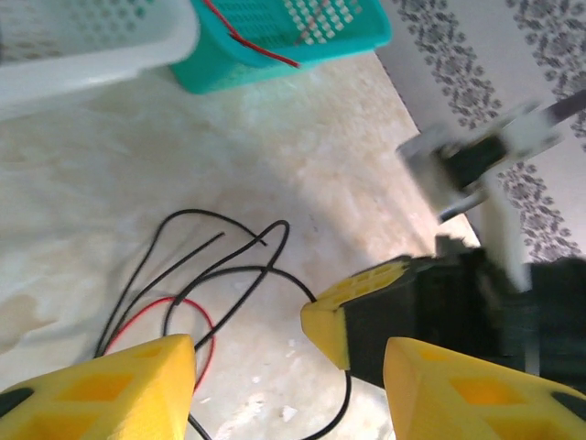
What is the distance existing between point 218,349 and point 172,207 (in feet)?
0.396

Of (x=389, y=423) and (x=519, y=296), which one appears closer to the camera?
(x=519, y=296)

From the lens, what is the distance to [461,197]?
0.152 m

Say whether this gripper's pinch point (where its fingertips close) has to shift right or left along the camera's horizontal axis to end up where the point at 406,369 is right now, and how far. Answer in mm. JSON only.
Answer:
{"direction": "right", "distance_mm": 25}

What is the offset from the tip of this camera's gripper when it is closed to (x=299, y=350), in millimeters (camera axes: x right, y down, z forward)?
(11, 83, 236)

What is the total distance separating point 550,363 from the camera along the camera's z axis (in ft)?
0.483

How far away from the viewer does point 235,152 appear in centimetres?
35.5

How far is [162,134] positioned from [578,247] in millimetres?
653

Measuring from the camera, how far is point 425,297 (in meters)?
0.163

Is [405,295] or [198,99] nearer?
[405,295]

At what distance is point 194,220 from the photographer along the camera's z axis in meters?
0.306

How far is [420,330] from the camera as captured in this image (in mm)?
164

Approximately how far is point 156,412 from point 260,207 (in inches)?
11.38

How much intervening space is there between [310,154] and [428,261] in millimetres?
263

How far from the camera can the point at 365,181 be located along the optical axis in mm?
469

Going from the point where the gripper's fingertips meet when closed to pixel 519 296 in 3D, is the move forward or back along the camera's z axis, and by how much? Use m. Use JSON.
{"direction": "forward", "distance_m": 0.045}

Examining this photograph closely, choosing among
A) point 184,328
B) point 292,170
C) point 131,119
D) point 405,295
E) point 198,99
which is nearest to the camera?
point 405,295

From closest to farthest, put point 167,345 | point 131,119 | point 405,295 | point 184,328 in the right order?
point 167,345, point 405,295, point 184,328, point 131,119

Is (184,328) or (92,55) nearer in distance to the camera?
(92,55)

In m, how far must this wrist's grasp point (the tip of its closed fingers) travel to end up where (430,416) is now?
0.038

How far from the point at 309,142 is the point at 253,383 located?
0.268 metres

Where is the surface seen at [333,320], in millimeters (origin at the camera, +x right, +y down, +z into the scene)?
(23, 47, 175)

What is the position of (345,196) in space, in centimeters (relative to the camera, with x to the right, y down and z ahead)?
(7.1, -3.2, 43.5)

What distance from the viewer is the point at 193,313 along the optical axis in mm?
282

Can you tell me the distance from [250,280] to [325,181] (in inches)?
6.31

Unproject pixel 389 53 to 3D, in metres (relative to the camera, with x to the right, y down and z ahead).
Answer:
(0.185, -0.305, 0.646)

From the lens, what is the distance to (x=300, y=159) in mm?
407
